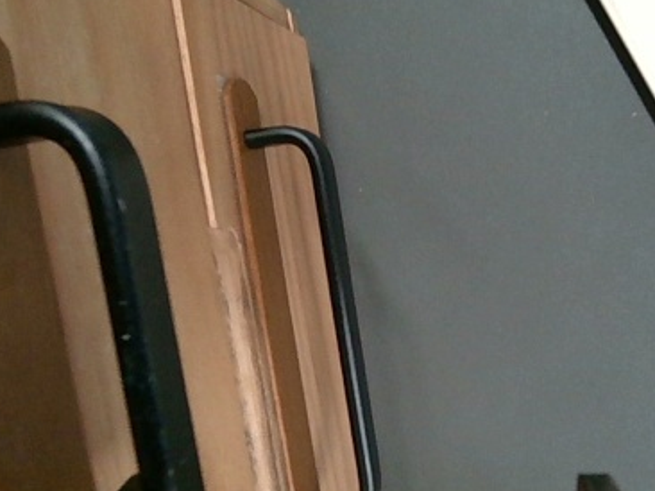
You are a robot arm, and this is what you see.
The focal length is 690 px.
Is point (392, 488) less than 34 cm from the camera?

no

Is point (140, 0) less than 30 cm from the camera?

yes

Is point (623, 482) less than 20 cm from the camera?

no

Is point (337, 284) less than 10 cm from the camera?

no

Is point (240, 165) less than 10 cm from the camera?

no

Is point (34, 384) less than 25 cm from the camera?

yes

